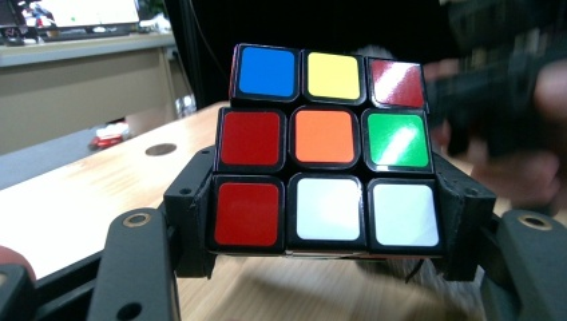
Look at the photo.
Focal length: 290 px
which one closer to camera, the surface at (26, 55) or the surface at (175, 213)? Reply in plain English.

Of the surface at (26, 55) and the surface at (175, 213), the shallower in depth is the surface at (175, 213).

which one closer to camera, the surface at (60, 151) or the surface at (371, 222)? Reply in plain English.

Of the surface at (60, 151) and the surface at (371, 222), the shallower in depth is the surface at (371, 222).

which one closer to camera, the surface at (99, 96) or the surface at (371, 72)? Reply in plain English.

Of the surface at (99, 96) and the surface at (371, 72), the shallower in depth is the surface at (371, 72).

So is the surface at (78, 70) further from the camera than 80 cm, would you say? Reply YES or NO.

YES

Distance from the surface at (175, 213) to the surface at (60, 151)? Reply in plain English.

The surface at (60, 151) and the surface at (175, 213) are 186.7 cm apart.

